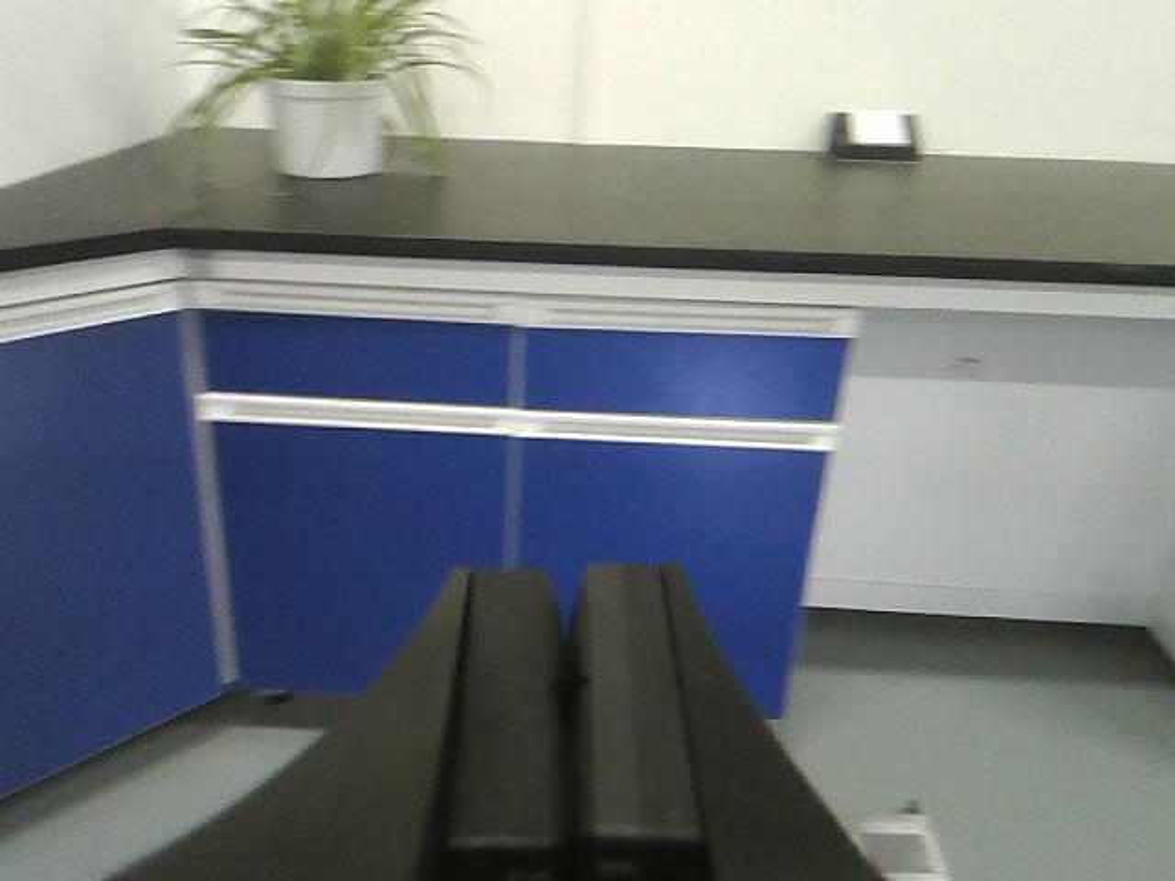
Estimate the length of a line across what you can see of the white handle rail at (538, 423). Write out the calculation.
Physical span ≈ 78.2 cm
Edge pixels: (198, 407), (836, 438)
Span in the image = sqrt((836 - 198)^2 + (438 - 407)^2) = 639 px
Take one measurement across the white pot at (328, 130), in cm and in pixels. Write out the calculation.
Physical span ≈ 15.4 cm
Edge pixels: (272, 130), (382, 130)
Span in the image = 382 - 272 = 110 px
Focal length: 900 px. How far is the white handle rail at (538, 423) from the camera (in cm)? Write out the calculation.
Depth = focal length * physical span / span in the image = 900 * 78.2 / 639 = 110.1 cm
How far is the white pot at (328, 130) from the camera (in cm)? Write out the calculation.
Depth = focal length * physical span / span in the image = 900 * 15.4 / 110 = 126.0 cm
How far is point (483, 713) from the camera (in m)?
0.089
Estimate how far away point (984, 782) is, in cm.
132.1
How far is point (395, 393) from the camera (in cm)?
110.7
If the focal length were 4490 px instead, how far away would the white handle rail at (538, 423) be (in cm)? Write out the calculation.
Depth = focal length * physical span / span in the image = 4490 * 78.2 / 639 = 549.5 cm
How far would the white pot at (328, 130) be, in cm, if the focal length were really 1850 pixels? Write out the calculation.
Depth = focal length * physical span / span in the image = 1850 * 15.4 / 110 = 259.0 cm
